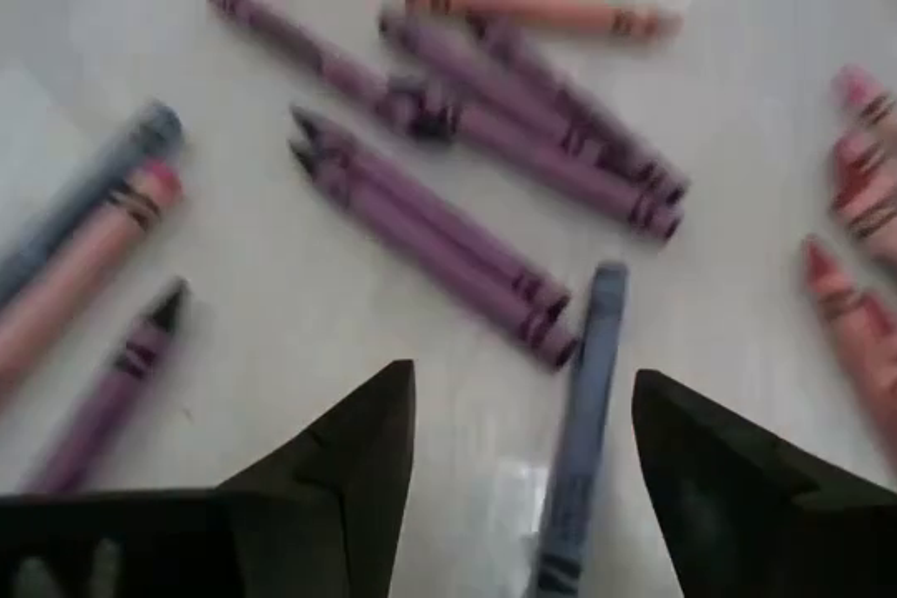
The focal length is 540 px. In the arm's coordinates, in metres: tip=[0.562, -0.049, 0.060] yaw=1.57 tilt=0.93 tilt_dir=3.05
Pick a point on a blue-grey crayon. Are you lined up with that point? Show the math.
Blue-grey crayon: at (577, 422)
Where the gripper would land if lowered vertically: (506, 424)
Offset right in the image ≈ 0.015 m
Offset up in the image ≈ -0.001 m
Image right, in the arm's axes = (cos(yaw), sin(yaw)) = (cos(1.57), sin(1.57)) = (0.001, 1.000)
Image up, in the arm's axes = (-sin(yaw), cos(yaw)) = (-1.000, 0.001)
Move = offset right × image right + offset up × image up = 0.015 × (0.001, 1.000) + (-0.001) × (-1.000, 0.001) = (0.001, 0.015) m
New position = tip + move = (0.562, -0.049) + (0.001, 0.015) = (0.563, -0.034) m
Length of the move = √(0.001² + 0.015²) = 0.015 m
Lined up (within 0.02 m)? 0.015 < 0.02, so yes
